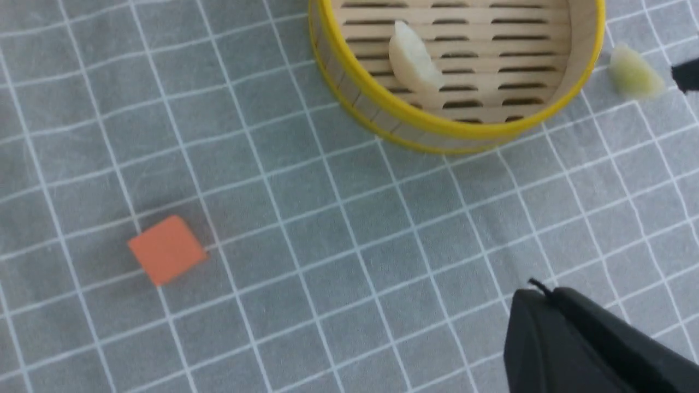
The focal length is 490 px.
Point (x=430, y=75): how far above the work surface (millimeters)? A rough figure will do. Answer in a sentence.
It's 34 millimetres up.
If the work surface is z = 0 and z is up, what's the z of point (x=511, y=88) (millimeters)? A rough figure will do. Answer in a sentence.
Its height is 34 millimetres.
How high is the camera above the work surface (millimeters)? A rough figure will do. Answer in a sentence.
It's 377 millimetres up.
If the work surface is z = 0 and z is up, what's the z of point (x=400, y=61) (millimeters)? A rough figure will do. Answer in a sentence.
Its height is 34 millimetres.
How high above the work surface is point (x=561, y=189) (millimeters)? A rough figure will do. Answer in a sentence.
Its height is 0 millimetres.
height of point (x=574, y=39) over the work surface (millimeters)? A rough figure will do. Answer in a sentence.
Its height is 48 millimetres.
